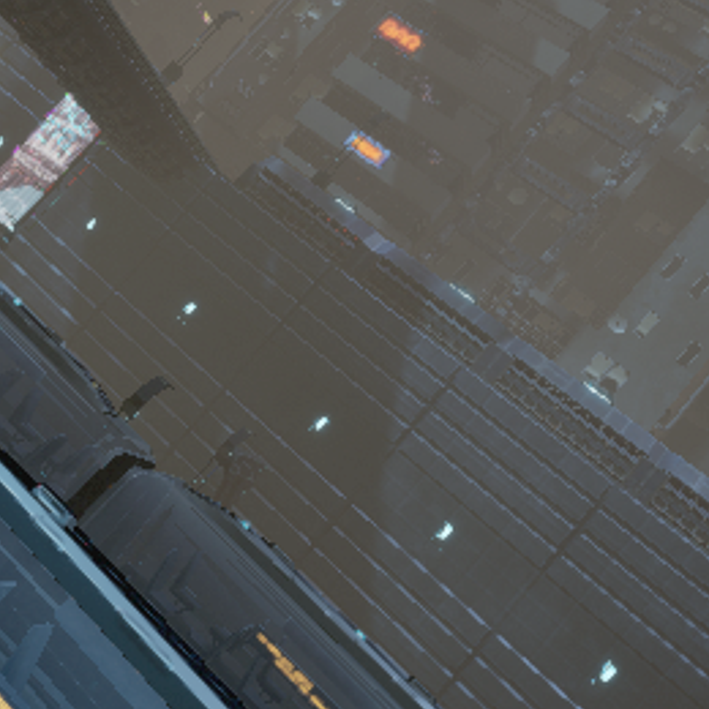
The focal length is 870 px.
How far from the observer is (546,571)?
93.9ft

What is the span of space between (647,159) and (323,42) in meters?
18.2

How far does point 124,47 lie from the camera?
25.5m

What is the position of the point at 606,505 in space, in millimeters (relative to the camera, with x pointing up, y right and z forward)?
(-4634, 7748, 28755)

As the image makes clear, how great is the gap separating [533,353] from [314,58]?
25175 mm

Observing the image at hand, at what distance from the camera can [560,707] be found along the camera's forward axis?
27654mm

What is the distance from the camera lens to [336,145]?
4337 cm

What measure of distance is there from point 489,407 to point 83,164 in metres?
18.5

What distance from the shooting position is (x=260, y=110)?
4701cm

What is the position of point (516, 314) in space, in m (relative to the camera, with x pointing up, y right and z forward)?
(2.08, 7.65, 43.39)

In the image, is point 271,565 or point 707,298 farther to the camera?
point 707,298

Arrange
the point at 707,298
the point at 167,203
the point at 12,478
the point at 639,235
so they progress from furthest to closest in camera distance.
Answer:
the point at 639,235 → the point at 707,298 → the point at 167,203 → the point at 12,478

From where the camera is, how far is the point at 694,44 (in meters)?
45.3

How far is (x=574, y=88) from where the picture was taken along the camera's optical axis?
43739 millimetres

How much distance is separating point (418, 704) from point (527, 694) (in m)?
16.6

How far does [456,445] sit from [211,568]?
936 cm

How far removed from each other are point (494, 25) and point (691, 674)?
30.7m

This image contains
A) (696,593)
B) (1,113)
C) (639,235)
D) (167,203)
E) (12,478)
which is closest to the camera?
(12,478)

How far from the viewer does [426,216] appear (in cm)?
4252

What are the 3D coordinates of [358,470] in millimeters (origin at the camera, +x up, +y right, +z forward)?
(-3843, -7, 30187)

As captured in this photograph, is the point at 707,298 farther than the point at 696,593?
Yes

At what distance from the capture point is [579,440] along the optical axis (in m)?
29.9

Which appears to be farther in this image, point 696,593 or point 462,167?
point 462,167
